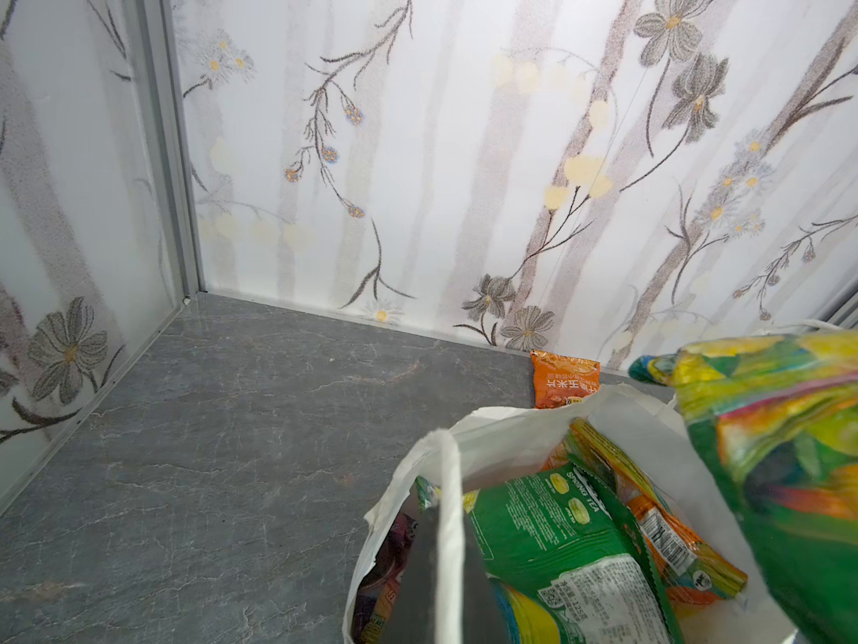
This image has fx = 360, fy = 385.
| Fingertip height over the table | 0.308 meters |
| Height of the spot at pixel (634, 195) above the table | 0.300 meters |
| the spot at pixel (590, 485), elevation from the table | 0.202 meters |
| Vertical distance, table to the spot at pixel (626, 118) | 0.388 meters |
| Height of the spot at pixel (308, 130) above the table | 0.258 meters |
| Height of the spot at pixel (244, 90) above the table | 0.283 meters |
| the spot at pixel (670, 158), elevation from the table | 0.360 meters |
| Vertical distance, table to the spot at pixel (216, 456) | 0.000 meters |
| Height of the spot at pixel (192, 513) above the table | 0.000 meters |
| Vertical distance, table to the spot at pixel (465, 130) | 0.314 meters |
